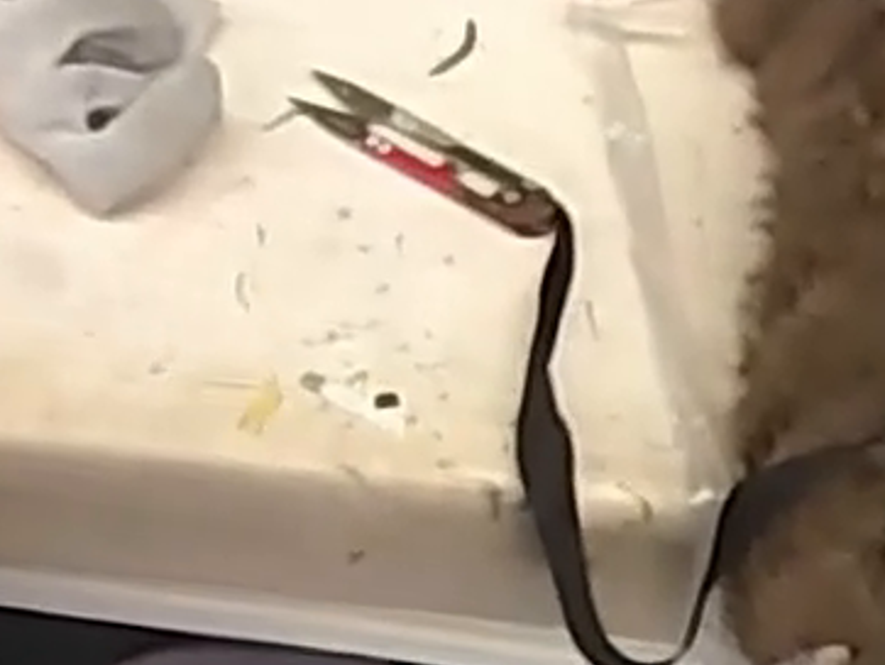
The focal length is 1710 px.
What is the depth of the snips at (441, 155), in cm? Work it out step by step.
Edge pixels: (298, 95), (551, 233)
Physical size ≈ 9.5 cm
Apparent size = √((551 - 298)² + (233 - 95)²) = 288 px
Depth = focal length · physical size / apparent size = 1710 · 9.5 / 288 = 56.4 cm
